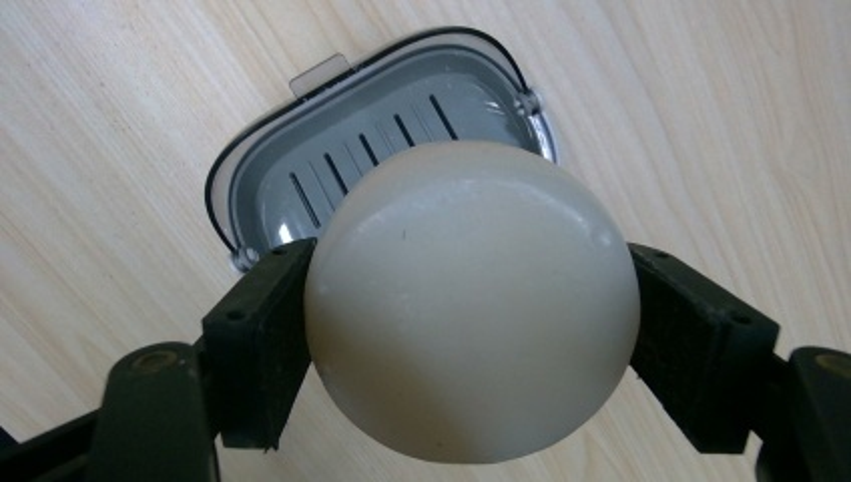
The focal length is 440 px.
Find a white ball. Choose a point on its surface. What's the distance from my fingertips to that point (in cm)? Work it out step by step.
Where the fingertips would meet: pixel (459, 266), depth ≈ 11.2 cm
White ball: pixel (470, 296), depth ≈ 7.6 cm
Ahead = object depth − fingertip depth = 7.6 − 11.2 = -3.6 cm
Right of the fingertips ≈ -0.1 cm
Down from the fingertips ≈ 0.3 cm
Straight-line distance = √(ahead² + right² + down²) = √((-3.6)² + (-0.1)² + 0.3²) = 3.6 cm
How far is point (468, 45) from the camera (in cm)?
19.2
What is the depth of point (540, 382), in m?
0.081
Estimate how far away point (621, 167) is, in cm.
21.7
